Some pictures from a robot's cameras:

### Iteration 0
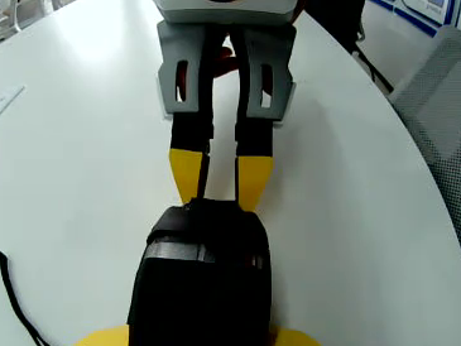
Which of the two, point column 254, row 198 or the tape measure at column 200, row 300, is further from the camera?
point column 254, row 198
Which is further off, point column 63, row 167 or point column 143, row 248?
point column 63, row 167
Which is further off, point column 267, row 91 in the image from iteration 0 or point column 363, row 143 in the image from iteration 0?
point column 363, row 143 in the image from iteration 0

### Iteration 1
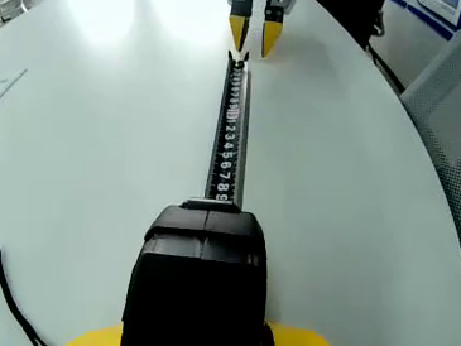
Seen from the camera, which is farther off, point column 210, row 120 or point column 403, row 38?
point column 403, row 38
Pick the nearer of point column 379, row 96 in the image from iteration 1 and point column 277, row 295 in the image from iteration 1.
point column 277, row 295 in the image from iteration 1
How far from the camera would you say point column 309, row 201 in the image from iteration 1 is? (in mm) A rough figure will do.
roughly 192 millimetres

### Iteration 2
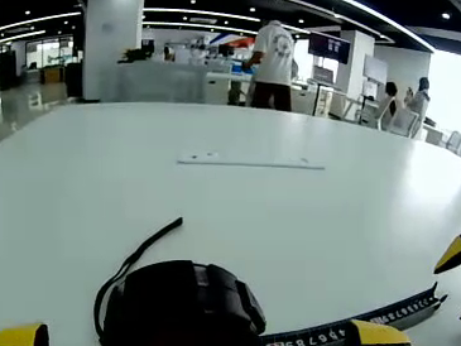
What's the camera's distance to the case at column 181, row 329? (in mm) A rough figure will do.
roughly 101 millimetres
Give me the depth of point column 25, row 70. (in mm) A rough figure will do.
roughly 4595 millimetres
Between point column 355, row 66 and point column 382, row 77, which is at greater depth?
point column 355, row 66
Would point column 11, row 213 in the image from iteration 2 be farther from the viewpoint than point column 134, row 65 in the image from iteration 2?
nope
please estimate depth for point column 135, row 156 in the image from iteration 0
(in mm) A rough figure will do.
roughly 227 millimetres
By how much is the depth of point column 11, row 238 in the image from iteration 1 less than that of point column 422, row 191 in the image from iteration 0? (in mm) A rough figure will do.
56 millimetres
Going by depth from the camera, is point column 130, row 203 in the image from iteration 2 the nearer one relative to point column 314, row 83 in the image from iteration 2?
yep
